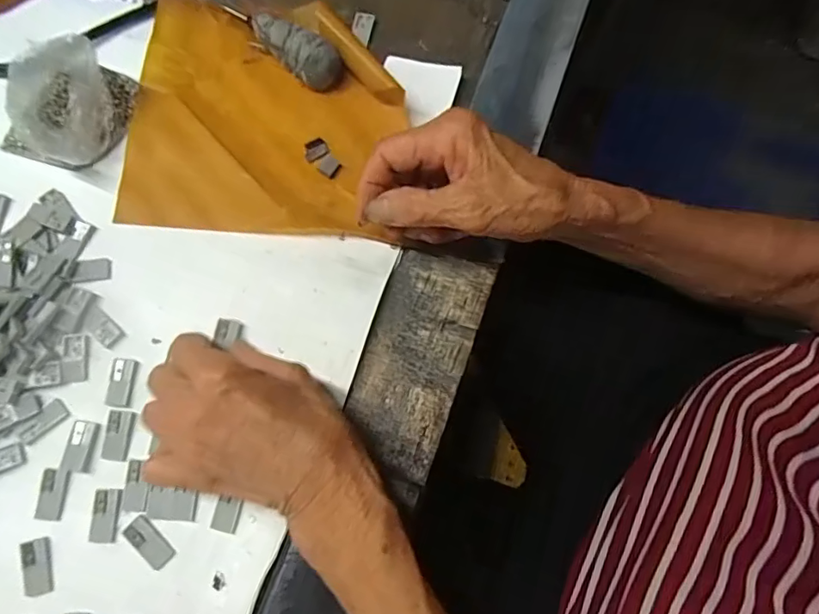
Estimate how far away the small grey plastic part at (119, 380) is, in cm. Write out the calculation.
Edge pixels: (126, 358), (116, 408)
Real size: about 2.9 cm
Apparent size = sqrt((126 - 116)^2 + (408 - 358)^2) = 51 px
Focal length: about 520 px
Distance = focal length * real size / apparent size = 520 * 2.9 / 51 = 29.6 cm
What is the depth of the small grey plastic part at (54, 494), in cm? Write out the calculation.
Edge pixels: (58, 468), (48, 521)
Real size: about 3.0 cm
Apparent size = sqrt((58 - 48)^2 + (521 - 468)^2) = 54 px
Distance = focal length * real size / apparent size = 520 * 3.0 / 54 = 28.9 cm
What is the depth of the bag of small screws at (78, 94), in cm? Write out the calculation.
Edge pixels: (71, 34), (71, 170)
Real size: about 8.9 cm
Apparent size = 170 - 34 = 136 px
Distance = focal length * real size / apparent size = 520 * 8.9 / 136 = 34.0 cm
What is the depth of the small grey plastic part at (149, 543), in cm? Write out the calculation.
Edge pixels: (130, 522), (168, 563)
Real size: about 3.0 cm
Apparent size = sqrt((168 - 130)^2 + (563 - 522)^2) = 56 px
Distance = focal length * real size / apparent size = 520 * 3.0 / 56 = 27.9 cm
